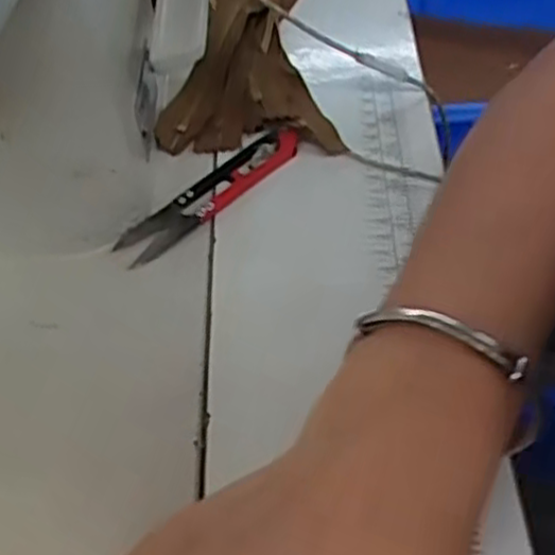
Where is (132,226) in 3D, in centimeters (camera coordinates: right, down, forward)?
(-6.6, -2.3, 36.1)

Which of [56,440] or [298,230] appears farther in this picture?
[298,230]

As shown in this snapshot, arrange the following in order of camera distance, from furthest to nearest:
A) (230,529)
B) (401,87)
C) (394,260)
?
(401,87) → (394,260) → (230,529)

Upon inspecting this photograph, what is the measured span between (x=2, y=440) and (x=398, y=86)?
0.26 metres

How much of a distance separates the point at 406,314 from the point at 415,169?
0.16 metres

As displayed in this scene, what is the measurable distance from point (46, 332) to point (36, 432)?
47 mm

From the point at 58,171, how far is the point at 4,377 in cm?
8.7

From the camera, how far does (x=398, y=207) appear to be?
36.1 centimetres

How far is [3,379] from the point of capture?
0.32 m

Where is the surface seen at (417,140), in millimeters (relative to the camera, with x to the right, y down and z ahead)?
(68, -66, 387)

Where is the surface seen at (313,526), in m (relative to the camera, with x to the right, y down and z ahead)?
(0.009, 0.061, 0.189)

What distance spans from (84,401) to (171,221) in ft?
0.32

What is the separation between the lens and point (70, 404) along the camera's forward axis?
0.31 m

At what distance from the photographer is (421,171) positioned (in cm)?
37.3

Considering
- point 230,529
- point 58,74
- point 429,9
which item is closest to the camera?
point 230,529

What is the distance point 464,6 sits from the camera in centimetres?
78.9

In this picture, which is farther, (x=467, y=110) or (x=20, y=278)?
(x=467, y=110)

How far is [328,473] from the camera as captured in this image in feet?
0.67

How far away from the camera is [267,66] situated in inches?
16.54

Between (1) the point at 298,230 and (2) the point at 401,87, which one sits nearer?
(1) the point at 298,230

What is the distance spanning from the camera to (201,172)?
0.39 meters

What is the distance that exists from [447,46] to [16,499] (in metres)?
0.55

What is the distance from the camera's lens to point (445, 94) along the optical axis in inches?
28.92
